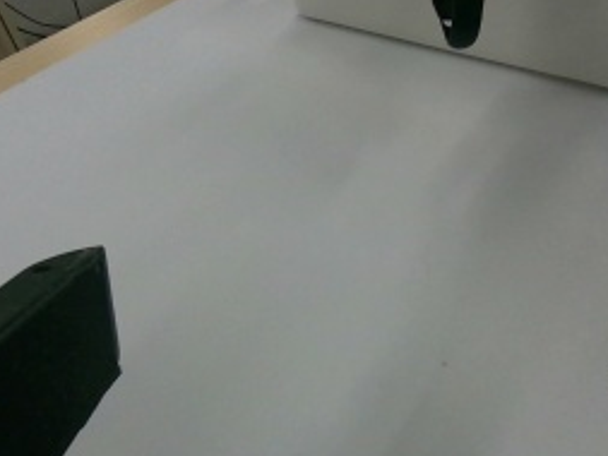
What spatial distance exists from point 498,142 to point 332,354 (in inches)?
6.45

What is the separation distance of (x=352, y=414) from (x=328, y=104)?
0.207m

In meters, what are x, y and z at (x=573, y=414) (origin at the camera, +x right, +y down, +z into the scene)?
(0.098, 0.068, 0.184)

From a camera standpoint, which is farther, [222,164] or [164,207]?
[222,164]

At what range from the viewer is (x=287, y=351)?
214 millimetres

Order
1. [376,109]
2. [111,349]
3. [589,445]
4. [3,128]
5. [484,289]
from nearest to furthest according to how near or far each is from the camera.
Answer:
[111,349]
[589,445]
[484,289]
[376,109]
[3,128]

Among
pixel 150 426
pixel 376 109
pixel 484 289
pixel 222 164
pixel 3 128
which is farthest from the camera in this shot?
pixel 3 128

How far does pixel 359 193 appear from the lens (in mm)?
276

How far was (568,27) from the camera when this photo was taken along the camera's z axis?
0.299 meters

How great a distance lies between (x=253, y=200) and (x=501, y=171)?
0.134 meters

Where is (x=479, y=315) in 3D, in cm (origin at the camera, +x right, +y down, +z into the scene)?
(7.4, 3.7, 21.7)

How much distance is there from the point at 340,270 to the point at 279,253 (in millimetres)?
31

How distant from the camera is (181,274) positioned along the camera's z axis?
0.815 ft

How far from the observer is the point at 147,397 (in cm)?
20.6

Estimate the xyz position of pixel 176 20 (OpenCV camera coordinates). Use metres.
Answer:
(-0.108, -0.177, 0.448)

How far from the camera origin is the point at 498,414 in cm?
18.7

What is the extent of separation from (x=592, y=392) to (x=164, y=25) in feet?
1.348

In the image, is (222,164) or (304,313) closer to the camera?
(304,313)

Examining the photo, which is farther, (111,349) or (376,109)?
(376,109)

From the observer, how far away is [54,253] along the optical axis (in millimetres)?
266

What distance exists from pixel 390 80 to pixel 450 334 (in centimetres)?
19.9

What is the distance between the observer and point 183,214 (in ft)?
0.910

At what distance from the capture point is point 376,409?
0.634ft
